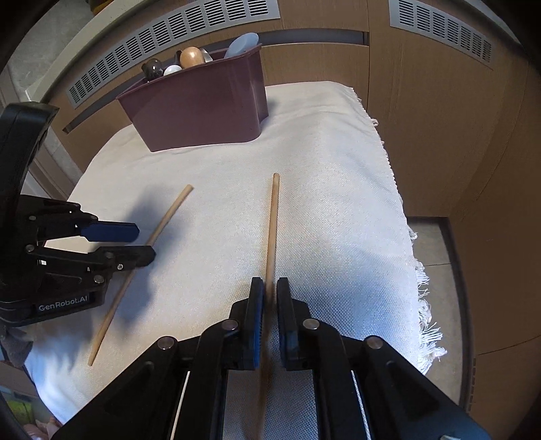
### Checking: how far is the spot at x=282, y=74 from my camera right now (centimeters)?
30.4 cm.

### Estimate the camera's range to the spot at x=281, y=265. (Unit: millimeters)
134 mm.

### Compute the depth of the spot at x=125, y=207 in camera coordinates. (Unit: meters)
0.201 m.

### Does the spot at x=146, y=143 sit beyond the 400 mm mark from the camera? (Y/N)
N.

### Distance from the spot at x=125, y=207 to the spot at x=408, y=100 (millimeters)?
518 mm.

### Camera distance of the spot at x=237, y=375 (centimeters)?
9.9 cm.

